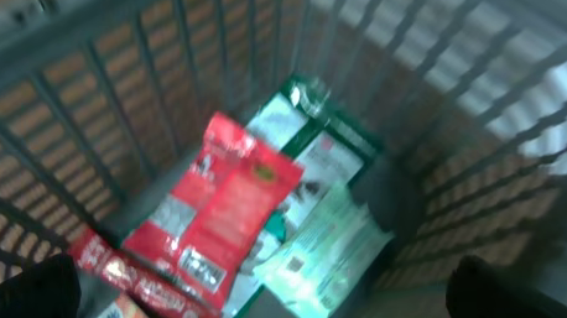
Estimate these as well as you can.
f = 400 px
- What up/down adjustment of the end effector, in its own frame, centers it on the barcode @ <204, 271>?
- 20.0 cm down.
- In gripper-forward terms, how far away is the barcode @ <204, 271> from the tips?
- 20.3 cm.
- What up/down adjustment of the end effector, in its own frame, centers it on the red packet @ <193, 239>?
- 17.9 cm down.
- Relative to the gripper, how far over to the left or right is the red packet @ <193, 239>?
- 6.3 cm left.
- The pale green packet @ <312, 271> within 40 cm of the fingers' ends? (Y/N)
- Y.
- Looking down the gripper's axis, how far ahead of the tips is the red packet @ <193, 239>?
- 22.2 cm.
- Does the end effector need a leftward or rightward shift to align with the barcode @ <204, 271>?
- Left.
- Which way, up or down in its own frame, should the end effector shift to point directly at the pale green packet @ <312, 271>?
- Down.
